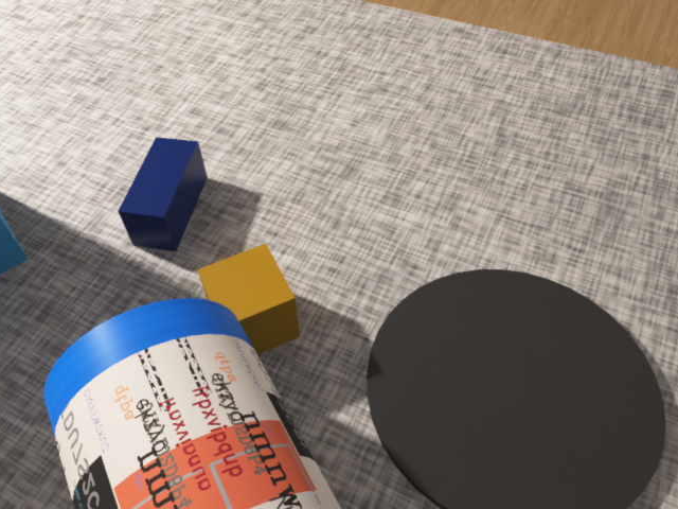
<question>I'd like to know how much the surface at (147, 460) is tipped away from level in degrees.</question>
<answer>Around 12°</answer>
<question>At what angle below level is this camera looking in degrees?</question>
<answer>Around 53°</answer>
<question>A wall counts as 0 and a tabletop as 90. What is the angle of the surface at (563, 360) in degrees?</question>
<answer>Around 90°</answer>
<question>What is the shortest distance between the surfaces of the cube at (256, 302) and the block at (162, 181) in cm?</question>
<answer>Around 3.7 cm</answer>
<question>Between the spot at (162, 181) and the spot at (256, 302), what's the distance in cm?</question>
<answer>Around 8.3 cm</answer>
